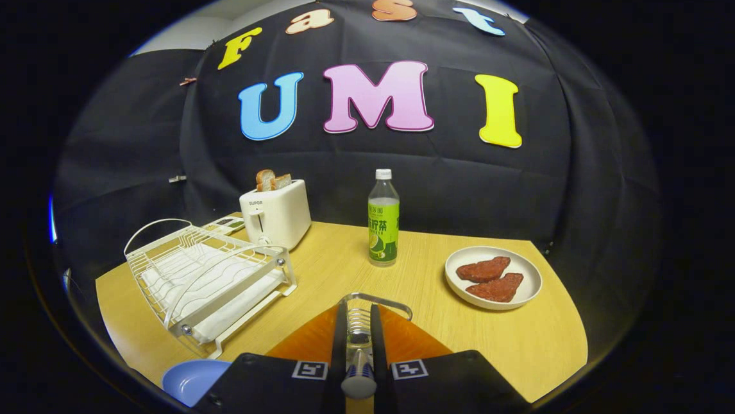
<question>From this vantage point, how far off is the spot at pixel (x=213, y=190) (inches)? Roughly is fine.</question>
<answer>32</answer>
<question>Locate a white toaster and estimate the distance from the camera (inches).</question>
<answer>(x=275, y=216), 17 inches</answer>
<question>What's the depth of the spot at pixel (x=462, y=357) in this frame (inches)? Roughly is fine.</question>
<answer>2</answer>
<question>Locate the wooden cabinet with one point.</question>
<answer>Not visible.</answer>
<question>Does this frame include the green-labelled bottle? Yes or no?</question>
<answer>Yes.</answer>
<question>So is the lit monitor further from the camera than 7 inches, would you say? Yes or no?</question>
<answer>No lit monitor visible.</answer>
